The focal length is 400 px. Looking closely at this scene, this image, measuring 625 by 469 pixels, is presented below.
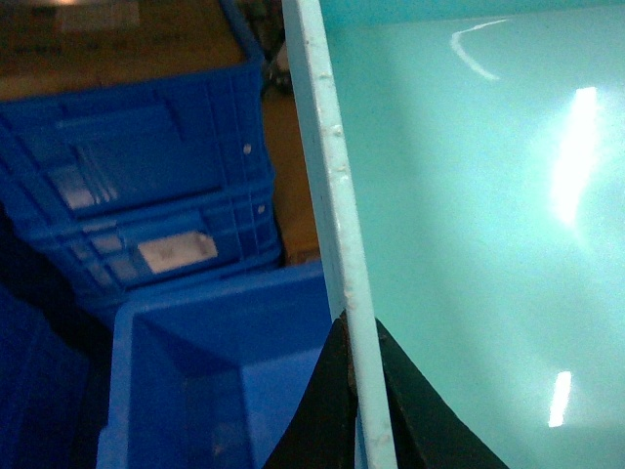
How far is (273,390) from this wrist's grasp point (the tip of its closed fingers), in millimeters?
435

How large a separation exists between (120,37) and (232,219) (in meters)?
0.26

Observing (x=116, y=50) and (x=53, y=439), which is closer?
(x=116, y=50)

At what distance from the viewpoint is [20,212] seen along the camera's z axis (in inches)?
17.60

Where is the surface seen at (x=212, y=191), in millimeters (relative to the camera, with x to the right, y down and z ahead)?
(-144, -69, 519)

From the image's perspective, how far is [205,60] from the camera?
0.43 meters

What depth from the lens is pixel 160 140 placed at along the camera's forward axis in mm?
444

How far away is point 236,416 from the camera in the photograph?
0.48m

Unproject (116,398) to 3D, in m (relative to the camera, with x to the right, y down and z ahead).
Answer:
(-0.171, 0.129, 0.325)

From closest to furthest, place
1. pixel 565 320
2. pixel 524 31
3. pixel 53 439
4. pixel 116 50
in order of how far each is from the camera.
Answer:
pixel 565 320
pixel 524 31
pixel 116 50
pixel 53 439

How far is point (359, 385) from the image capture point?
74 millimetres

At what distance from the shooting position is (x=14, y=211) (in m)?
0.45

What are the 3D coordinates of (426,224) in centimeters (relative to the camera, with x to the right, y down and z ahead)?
(4.4, -0.8, 16.8)

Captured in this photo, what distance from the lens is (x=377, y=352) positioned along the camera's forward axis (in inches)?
2.99

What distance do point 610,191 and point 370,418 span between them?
17.9 centimetres

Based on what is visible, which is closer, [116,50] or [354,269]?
[354,269]

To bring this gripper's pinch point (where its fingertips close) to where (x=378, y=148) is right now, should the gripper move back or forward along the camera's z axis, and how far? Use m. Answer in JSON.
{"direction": "forward", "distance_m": 0.072}

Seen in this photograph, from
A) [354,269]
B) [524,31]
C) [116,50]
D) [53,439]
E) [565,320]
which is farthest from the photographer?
[53,439]

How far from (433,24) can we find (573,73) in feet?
0.24

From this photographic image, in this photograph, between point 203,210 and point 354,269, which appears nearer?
point 354,269

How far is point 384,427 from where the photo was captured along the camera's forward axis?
0.07 meters

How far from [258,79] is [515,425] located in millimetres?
408

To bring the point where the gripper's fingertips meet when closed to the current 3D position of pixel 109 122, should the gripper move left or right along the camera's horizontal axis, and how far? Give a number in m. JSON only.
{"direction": "left", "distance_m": 0.225}

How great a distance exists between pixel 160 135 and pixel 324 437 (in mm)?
445

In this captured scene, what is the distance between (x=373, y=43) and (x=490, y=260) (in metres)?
0.11

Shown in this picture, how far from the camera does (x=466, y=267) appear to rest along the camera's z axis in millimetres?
166

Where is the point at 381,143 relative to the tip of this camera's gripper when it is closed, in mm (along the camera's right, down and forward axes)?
(17, -67, 73)
